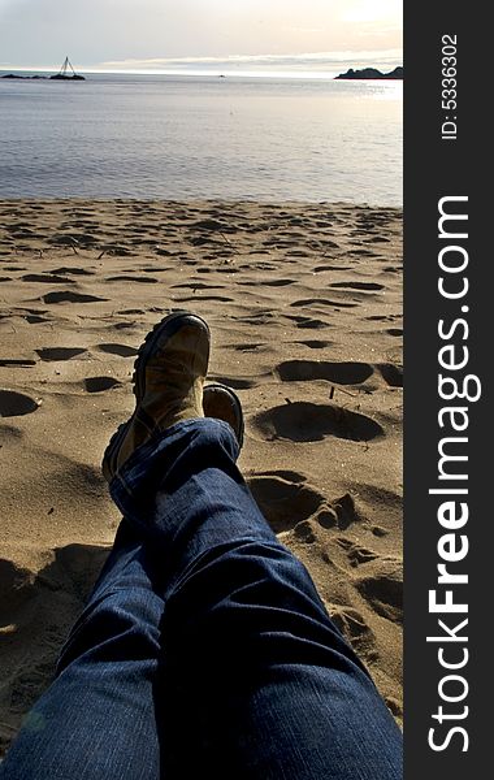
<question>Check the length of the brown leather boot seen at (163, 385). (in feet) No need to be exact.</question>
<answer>~1 foot.</answer>
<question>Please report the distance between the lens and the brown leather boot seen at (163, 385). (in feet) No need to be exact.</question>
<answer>~6 feet.</answer>
